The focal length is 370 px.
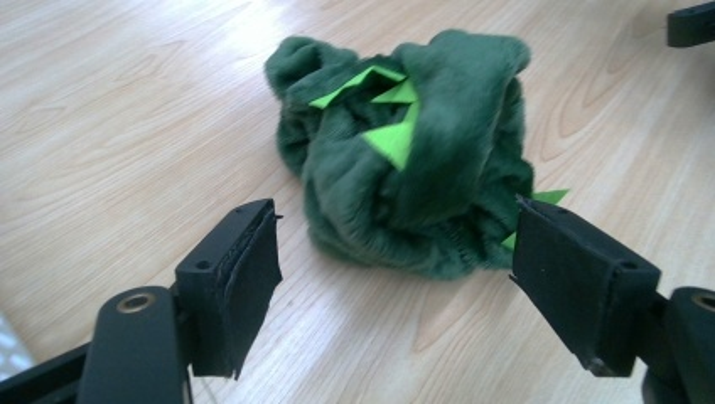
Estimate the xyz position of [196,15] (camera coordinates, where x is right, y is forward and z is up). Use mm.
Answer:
(-136, 306, 157)

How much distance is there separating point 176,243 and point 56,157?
0.108m

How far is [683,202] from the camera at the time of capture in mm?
232

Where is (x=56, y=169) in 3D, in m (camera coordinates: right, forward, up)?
(-0.191, 0.229, 0.021)

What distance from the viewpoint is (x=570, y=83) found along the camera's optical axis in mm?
282

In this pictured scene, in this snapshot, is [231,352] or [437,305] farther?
[437,305]

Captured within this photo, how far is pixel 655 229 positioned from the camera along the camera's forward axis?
0.222m

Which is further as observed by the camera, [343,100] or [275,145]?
[275,145]

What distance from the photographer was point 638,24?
0.322 metres

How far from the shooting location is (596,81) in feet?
0.934

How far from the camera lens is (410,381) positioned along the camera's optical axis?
0.579ft

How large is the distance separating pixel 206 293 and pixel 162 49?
28.6 centimetres

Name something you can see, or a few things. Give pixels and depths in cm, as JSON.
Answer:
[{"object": "cloth", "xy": [405, 152], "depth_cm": 14.6}]

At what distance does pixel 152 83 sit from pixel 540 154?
0.281 metres

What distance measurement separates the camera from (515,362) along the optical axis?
18.2 centimetres

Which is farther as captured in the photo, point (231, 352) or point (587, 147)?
point (587, 147)

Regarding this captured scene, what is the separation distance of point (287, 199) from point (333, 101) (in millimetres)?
78

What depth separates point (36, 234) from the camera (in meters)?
0.208
